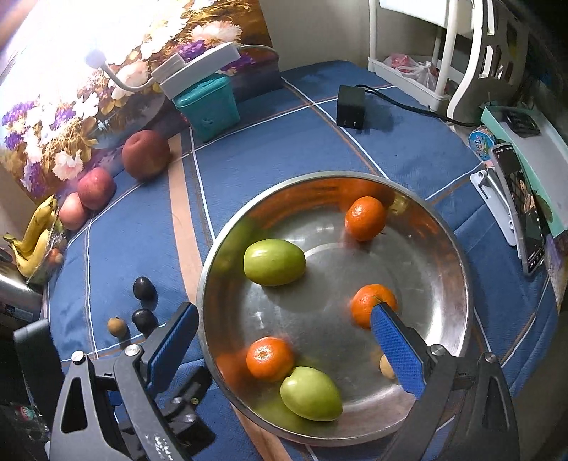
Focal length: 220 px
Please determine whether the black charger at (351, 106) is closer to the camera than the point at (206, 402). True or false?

False

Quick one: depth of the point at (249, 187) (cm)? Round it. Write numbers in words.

Twenty-four centimetres

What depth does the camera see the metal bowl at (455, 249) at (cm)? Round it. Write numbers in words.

Fifteen centimetres

